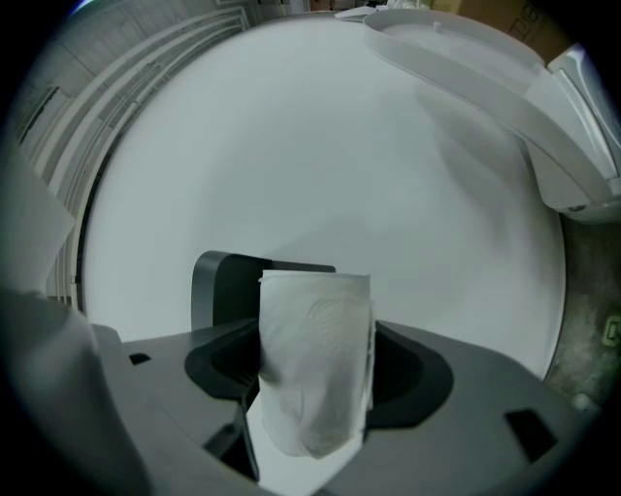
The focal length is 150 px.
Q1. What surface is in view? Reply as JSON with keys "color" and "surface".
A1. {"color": "white", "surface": "smooth tabletop"}

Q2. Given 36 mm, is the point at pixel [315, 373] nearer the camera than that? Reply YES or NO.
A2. NO

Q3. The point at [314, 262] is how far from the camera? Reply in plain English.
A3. 163 mm.

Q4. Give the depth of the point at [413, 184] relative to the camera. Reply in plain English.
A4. It's roughly 164 mm from the lens.

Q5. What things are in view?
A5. gripper, white papery item, dark holder-like object, white curved object, brown box

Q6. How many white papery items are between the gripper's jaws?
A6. one

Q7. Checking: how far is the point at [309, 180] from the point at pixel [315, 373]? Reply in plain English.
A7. Just about 189 mm.

